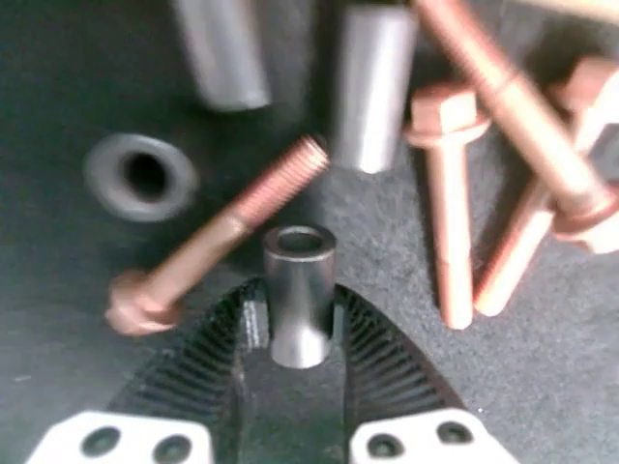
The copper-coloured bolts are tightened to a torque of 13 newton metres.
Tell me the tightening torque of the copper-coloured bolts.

The copper-coloured bolts are tightened to 13 newton metres.

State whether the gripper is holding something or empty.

Holding something

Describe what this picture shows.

A gripper with black ribbed fingers holds a grey metal sleeve above a dark surface scattered with copper-coloured bolts and more grey sleeves.

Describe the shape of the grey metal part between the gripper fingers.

It is a hollow cylinder.

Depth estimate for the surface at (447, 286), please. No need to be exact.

5 inches

